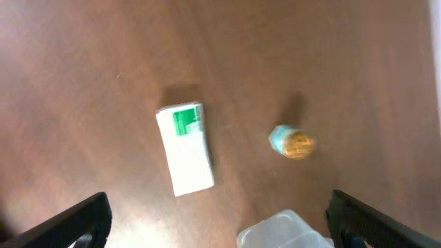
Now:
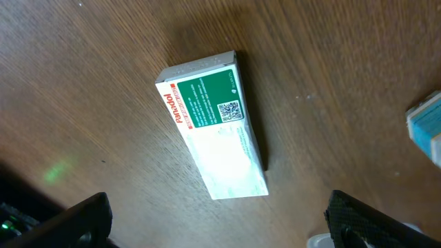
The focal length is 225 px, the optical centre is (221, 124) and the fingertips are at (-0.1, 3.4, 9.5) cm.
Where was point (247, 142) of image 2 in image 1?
[202, 148]
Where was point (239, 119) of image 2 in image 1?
[200, 131]
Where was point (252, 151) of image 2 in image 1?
[205, 154]
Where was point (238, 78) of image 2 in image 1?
[202, 111]
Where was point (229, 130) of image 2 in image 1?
[193, 138]
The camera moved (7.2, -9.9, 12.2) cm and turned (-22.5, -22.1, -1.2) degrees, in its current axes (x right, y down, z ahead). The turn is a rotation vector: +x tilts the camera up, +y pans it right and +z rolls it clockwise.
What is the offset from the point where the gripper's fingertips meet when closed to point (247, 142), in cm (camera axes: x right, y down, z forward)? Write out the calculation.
Same point in image 1: (202, 148)
Lens distortion: small
Without the rotation = (202, 148) rotated by (22.5, 22.1, 1.2) degrees = (294, 56)
Parallax in y = 56 - 142 = -86 px
Pixels from centre = 56 - 124 = -68 px
Depth = (focal length * move down - pixels from centre * move ahead) / parallax = (225 * (-9.9) - (-68) * 12.2) / (-86) = (-2227.5 - (-829.6)) / (-86) = -1397.9 / (-86) = 16.3 cm
Right of the camera = (x - centre x) * depth / focal length = (247 - 221) * 16.3 / 225 = 1.9 cm
Down from the camera = (y - centre y) * depth / focal length = (142 - 124) * 16.3 / 225 = 1.3 cm
Offset = (right, down, depth) - fingertips = (1.9, 1.3, 16.3) - (-0.1, 3.4, 9.5) = (2.0, -2.1, 6.8) cm
Would closing now pinch that exact spot? no
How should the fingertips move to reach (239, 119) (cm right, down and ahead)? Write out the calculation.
Same point in image 1: (200, 131)
Lens distortion: small
Without the rotation = (200, 131) rotated by (22.5, 22.1, 1.2) degrees = (293, 36)
Parallax in y = 36 - 119 = -83 px
Pixels from centre = 36 - 124 = -88 px
Depth = (focal length * move down - pixels from centre * move ahead) / parallax = (225 * (-9.9) - (-88) * 12.2) / (-83) = (-2227.5 - (-1073.6)) / (-83) = -1153.9 / (-83) = 13.9 cm
Right of the camera = (x - centre x) * depth / focal length = (239 - 221) * 13.9 / 225 = 1.1 cm
Down from the camera = (y - centre y) * depth / focal length = (119 - 124) * 13.9 / 225 = -0.3 cm
Offset = (right, down, depth) - fingertips = (1.1, -0.3, 13.9) - (-0.1, 3.4, 9.5) = (1.2, -3.7, 4.4) cm
Would closing now pinch that exact spot? no
